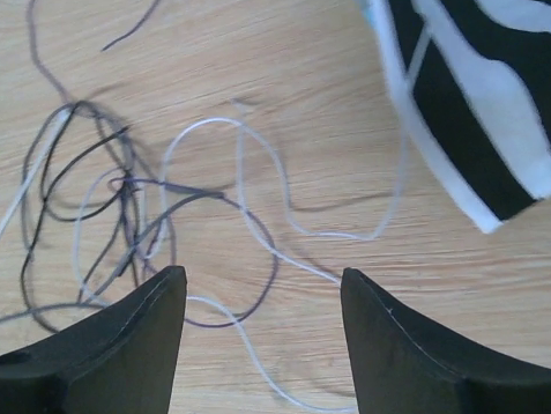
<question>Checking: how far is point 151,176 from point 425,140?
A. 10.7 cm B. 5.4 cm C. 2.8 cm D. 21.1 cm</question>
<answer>D.</answer>
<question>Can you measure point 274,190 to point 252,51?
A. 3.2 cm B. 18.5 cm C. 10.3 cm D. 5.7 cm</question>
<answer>C.</answer>
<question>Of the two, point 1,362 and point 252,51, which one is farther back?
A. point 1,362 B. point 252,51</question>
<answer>B.</answer>
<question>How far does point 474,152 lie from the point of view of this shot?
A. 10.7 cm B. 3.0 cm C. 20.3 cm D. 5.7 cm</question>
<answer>C.</answer>
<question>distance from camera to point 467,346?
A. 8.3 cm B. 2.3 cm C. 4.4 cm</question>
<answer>A.</answer>
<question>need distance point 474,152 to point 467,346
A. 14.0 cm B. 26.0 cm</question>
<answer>A.</answer>
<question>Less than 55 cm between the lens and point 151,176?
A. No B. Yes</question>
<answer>B.</answer>
